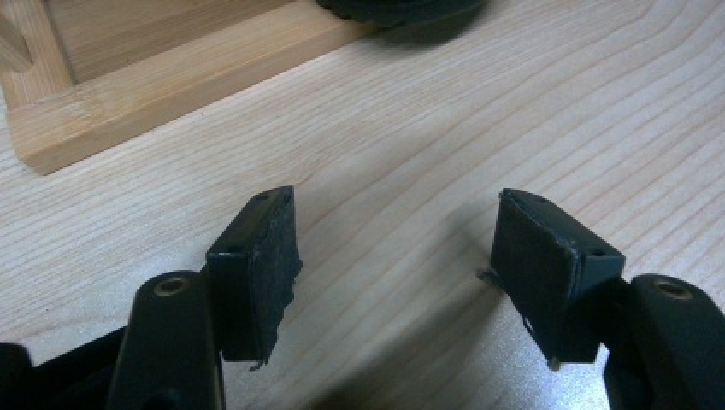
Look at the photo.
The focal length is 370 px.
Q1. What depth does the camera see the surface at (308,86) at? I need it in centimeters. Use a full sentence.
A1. Relative to the camera, the surface at (308,86) sits at a depth of 13.5 centimetres.

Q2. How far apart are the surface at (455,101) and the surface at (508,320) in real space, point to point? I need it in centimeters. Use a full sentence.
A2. As the crow flies, the surface at (455,101) to the surface at (508,320) is 7.6 centimetres.

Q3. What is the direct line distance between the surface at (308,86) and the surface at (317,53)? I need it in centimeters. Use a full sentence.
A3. The distance of the surface at (308,86) from the surface at (317,53) is about 1.5 centimetres.

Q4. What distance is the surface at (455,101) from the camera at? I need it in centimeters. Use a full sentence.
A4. As far as I can tell, the surface at (455,101) is 13.3 centimetres from the camera.

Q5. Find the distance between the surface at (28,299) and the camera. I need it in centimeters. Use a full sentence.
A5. The surface at (28,299) is at a depth of 10.2 centimetres.

